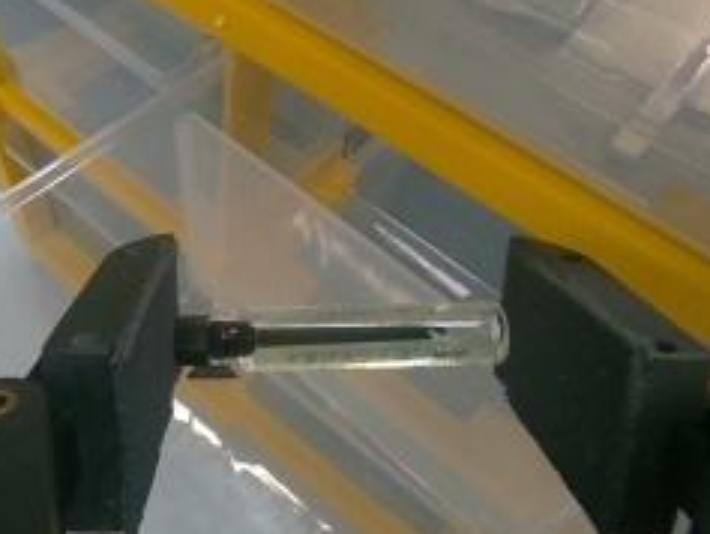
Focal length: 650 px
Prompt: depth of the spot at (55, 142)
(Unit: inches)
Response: ~9.1 inches

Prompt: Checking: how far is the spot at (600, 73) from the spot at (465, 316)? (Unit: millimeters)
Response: ~45 millimeters

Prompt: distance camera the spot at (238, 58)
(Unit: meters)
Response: ~0.145 meters

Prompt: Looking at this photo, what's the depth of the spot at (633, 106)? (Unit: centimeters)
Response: ~10.5 centimeters

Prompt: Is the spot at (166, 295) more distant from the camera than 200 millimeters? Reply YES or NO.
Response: NO

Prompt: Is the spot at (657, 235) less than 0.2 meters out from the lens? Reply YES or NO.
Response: YES

